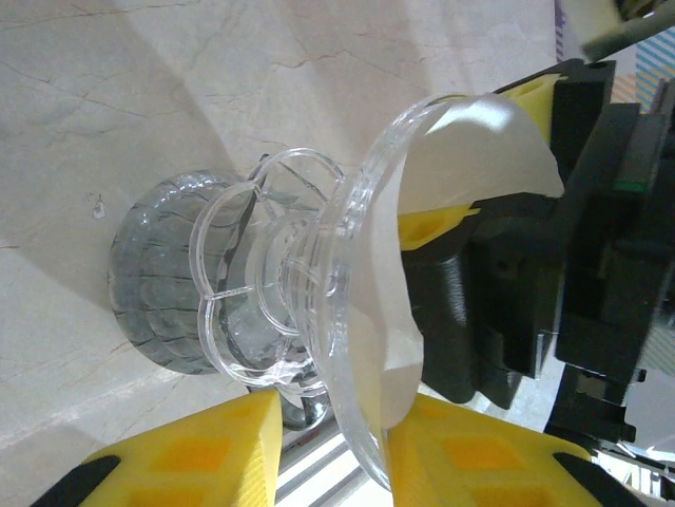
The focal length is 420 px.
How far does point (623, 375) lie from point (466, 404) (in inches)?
1.65

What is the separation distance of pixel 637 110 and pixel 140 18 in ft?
0.729

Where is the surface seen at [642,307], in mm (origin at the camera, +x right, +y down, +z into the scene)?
(64, 11, 84)

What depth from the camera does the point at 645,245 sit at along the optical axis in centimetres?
7.9

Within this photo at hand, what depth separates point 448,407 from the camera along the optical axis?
0.079m

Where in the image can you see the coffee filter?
[474, 148]

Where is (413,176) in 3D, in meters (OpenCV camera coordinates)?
(0.022, -0.020, 0.109)

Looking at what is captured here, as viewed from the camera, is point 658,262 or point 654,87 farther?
point 654,87

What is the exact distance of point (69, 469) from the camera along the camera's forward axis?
0.658ft

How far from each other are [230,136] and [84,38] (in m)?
0.084

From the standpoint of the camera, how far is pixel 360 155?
320 mm

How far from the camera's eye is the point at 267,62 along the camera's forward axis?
261 mm

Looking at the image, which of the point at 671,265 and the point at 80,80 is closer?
the point at 671,265

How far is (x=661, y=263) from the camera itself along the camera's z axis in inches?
3.02

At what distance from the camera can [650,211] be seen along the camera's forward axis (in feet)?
0.278

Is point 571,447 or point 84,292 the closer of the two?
point 571,447

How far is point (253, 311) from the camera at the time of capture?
0.488 ft

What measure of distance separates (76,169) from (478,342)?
19.3cm
